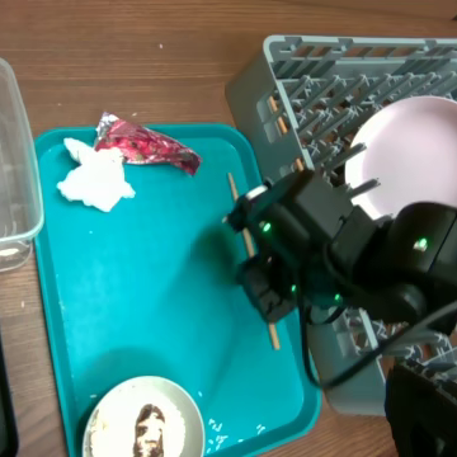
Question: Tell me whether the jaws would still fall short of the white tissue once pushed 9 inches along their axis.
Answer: yes

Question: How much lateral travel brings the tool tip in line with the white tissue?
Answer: left 4.3 inches

